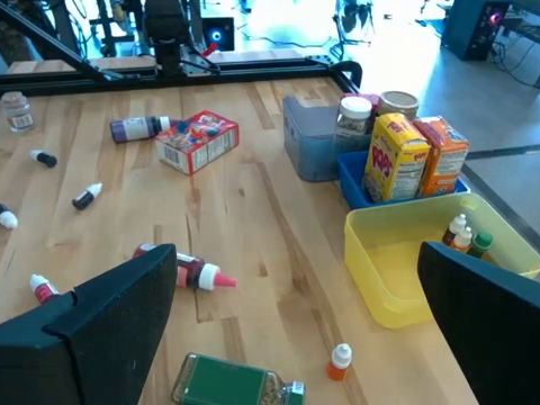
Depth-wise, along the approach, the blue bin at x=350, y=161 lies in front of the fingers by four hundred sixteen millimetres.
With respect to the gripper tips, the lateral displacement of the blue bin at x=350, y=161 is one hundred two millimetres right.
